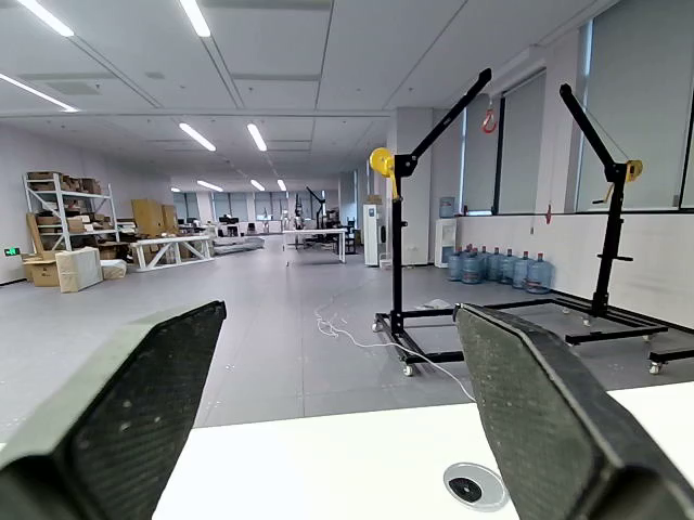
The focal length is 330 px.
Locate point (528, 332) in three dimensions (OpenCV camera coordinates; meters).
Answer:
(0.037, 0.010, 0.067)

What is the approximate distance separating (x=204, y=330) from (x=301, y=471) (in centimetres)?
31.9

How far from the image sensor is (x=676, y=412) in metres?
0.41

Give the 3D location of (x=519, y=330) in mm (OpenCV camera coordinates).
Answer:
(35, 10, 68)

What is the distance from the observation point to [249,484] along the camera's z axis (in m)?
0.33

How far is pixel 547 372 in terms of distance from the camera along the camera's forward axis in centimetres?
5.8

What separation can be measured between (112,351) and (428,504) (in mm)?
329

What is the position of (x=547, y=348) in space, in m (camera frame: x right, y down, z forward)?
(0.038, 0.012, 0.063)

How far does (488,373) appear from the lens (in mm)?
78

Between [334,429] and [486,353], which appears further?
[334,429]

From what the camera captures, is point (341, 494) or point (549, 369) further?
point (341, 494)

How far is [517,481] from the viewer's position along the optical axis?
2.63 inches

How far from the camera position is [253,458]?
0.36m

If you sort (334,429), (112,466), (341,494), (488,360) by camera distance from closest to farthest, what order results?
(112,466) → (488,360) → (341,494) → (334,429)

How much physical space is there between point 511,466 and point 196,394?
72 mm

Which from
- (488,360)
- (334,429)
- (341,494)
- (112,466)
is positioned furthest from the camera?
(334,429)

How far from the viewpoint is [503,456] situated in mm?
72

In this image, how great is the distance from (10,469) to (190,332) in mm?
38

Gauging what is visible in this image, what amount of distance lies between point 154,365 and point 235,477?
13.35 inches

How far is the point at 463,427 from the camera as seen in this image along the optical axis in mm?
405

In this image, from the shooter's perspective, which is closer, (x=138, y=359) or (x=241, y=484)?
(x=138, y=359)

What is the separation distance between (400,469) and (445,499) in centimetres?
5.2

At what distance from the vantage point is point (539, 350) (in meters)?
0.06
